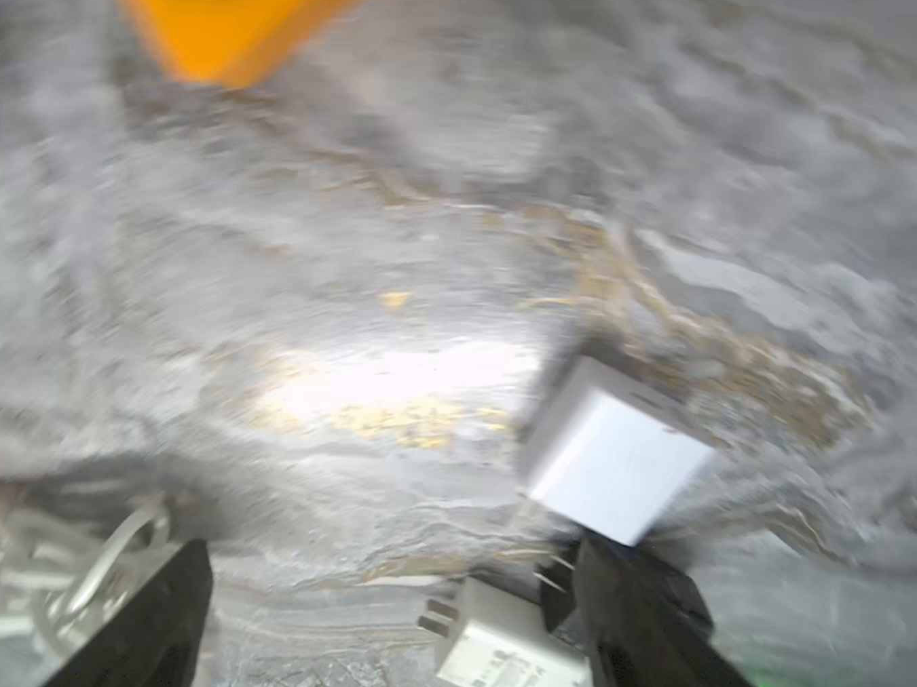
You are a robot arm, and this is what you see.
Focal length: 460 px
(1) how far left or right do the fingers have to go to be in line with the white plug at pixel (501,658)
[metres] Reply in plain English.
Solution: Approximately 0.046 metres right.
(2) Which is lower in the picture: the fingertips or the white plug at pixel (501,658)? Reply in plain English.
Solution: The white plug at pixel (501,658) is lower in the picture.
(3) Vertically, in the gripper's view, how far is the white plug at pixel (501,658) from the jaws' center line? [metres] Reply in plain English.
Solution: Estimate: 0.142 metres down.
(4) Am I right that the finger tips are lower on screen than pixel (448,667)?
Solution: No.
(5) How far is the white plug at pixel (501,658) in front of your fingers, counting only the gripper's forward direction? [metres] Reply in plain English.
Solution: 0.059 metres in the pointing direction.
